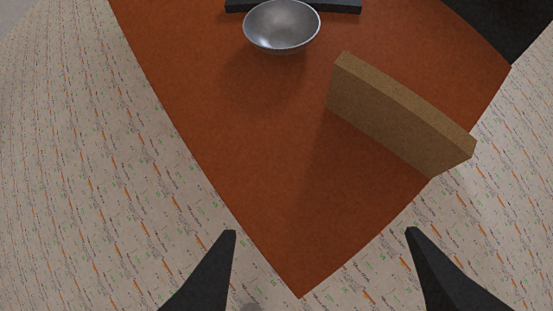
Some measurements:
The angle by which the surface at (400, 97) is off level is 1°.
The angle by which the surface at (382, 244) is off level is 0°.
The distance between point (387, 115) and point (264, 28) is 12.0 in.
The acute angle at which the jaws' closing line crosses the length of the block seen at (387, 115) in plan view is 36°.
